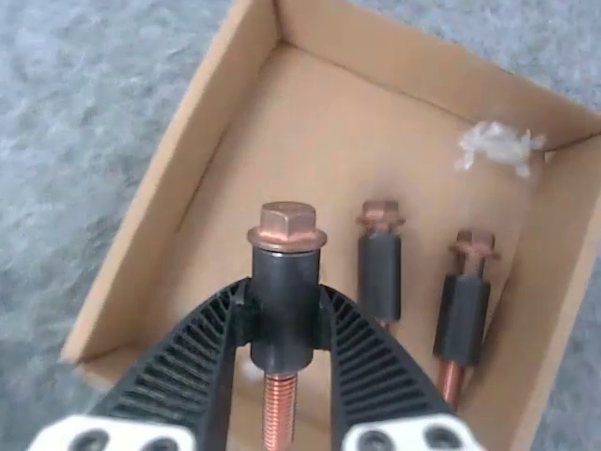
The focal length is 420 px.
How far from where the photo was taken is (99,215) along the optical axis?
0.200 m

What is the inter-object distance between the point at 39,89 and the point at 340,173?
157 millimetres

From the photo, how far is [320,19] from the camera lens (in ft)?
0.613

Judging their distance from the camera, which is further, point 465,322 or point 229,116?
point 229,116

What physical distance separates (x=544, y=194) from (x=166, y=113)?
0.183 m

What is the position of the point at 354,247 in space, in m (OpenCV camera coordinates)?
(0.021, 0.010, 0.196)

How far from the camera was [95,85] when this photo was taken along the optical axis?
0.700ft

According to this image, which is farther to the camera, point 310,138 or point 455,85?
point 310,138

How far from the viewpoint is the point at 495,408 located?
16.6cm

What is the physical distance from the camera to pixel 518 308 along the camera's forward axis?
0.177 m

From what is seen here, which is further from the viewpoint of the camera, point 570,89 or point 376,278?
point 570,89

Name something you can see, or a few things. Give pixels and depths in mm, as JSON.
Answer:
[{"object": "white scrap", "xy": [497, 145], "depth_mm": 193}]

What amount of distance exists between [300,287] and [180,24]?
6.93 inches

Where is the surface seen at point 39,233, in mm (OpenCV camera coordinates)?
(-126, 3, 198)

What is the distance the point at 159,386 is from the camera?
86mm

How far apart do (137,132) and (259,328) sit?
0.139 metres

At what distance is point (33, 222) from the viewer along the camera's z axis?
19.9 cm

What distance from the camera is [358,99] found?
21.0cm
